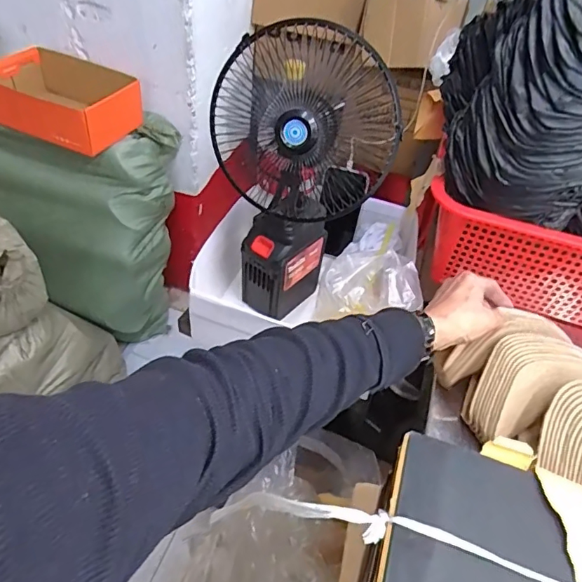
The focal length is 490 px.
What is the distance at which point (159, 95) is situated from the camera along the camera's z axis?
1.175m

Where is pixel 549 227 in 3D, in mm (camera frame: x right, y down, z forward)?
(295, -72, 559)

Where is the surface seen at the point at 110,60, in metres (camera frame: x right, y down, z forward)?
(-0.443, -0.565, 1.202)

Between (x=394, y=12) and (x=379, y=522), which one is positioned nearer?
(x=379, y=522)

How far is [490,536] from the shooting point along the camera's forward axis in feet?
1.174

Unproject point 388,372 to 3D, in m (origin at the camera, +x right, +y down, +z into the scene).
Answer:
(0.083, 0.070, 0.420)

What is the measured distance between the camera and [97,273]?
1245mm

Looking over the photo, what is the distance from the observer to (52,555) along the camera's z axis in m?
0.174

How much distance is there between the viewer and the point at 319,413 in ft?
1.207

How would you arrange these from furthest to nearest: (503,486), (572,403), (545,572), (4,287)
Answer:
(4,287) > (572,403) > (503,486) > (545,572)

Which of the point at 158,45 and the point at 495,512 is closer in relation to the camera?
the point at 495,512

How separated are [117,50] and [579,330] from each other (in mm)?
1145

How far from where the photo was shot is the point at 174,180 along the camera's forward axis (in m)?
1.328

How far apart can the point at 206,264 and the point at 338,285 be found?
0.727 feet

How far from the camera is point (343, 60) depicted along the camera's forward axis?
1.747ft

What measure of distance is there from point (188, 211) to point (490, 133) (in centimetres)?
103.0

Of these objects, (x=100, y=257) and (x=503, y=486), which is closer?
(x=503, y=486)

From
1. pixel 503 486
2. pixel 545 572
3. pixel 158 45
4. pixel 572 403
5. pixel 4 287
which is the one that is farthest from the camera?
pixel 158 45

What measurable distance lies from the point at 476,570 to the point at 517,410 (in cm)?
19.9

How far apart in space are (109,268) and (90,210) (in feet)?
0.494

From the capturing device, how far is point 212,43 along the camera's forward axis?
44.20 inches

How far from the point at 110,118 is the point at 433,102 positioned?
68.9 centimetres

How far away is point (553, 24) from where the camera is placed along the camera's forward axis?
0.461m
